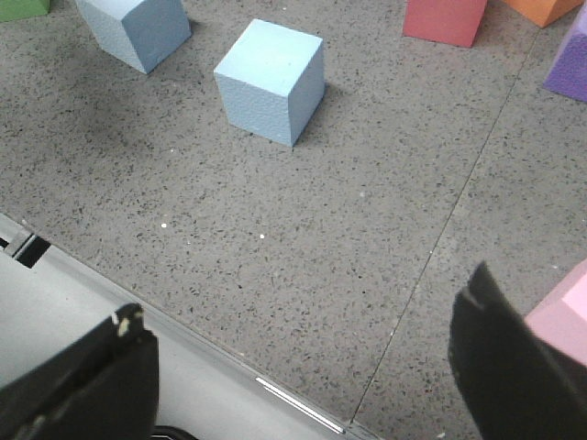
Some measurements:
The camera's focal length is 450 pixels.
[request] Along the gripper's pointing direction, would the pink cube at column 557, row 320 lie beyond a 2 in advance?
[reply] Yes
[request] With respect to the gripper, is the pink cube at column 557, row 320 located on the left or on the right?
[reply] Right
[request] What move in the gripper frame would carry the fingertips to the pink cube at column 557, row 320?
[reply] Right 5.4 in, down 2.7 in, forward 4.3 in
